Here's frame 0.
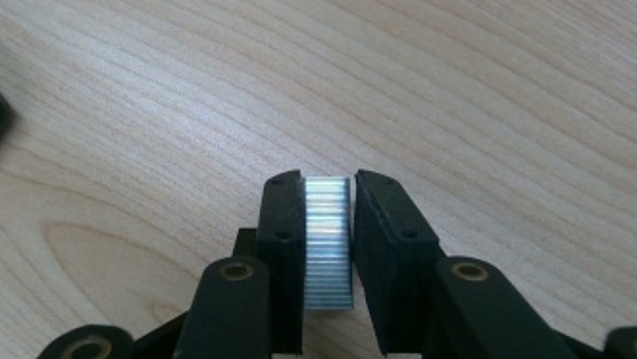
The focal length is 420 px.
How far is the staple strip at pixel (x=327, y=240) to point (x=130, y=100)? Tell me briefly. About 8 cm.
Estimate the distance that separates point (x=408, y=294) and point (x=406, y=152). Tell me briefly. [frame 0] Best guess: 6 cm.
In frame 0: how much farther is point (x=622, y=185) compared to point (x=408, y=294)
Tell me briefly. That's about 5 cm.
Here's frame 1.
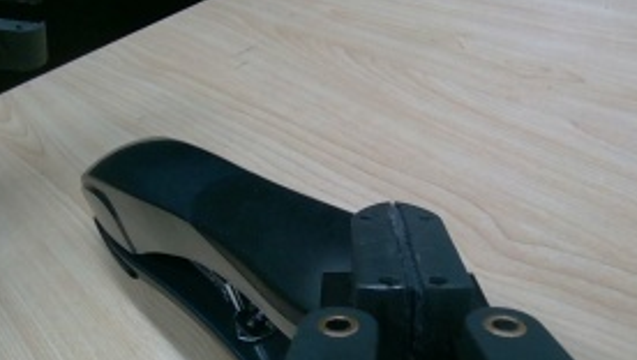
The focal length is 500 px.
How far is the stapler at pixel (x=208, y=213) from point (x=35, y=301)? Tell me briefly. Somewhere around 16 cm.
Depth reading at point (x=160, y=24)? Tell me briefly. About 55 cm.
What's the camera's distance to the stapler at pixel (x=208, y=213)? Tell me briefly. Depth: 17 cm.
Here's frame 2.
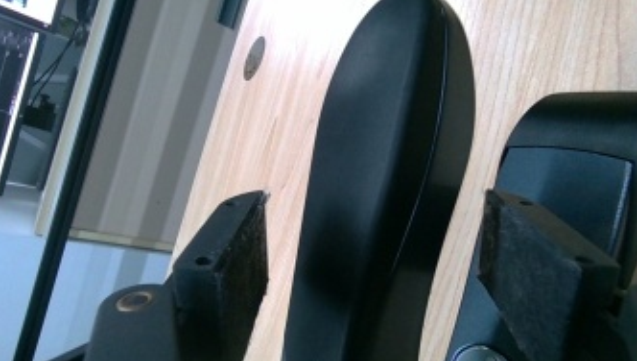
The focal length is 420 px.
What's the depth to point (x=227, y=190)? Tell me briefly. About 43 cm from the camera.
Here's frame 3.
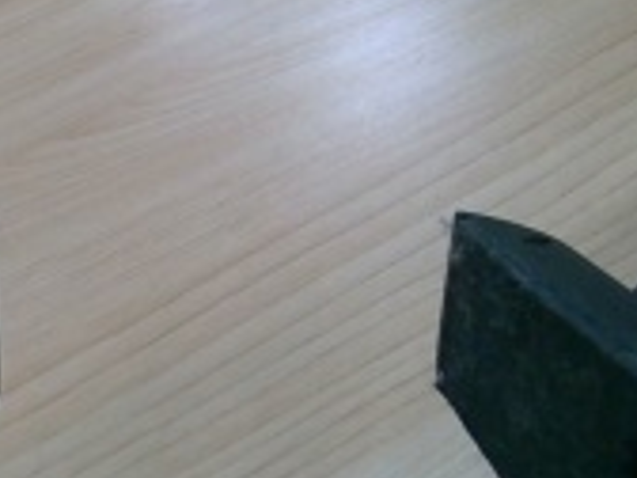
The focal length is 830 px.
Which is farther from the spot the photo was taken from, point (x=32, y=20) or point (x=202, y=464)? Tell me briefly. Point (x=32, y=20) is more distant.
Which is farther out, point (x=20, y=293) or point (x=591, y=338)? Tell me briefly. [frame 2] Probably point (x=20, y=293).
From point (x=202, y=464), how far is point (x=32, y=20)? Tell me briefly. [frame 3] I get 26 cm.
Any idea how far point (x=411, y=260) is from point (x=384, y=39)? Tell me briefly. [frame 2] Best guess: 5 cm.
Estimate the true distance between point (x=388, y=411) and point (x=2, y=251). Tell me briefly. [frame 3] Looks like 14 cm.
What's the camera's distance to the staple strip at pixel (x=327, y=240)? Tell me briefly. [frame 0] Maybe 10 cm.
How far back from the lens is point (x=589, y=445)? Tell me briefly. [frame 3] Point (x=589, y=445) sits about 8 cm away.
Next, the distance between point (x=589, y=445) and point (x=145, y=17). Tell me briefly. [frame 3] The distance is about 33 cm.
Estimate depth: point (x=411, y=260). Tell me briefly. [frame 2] 9 cm.
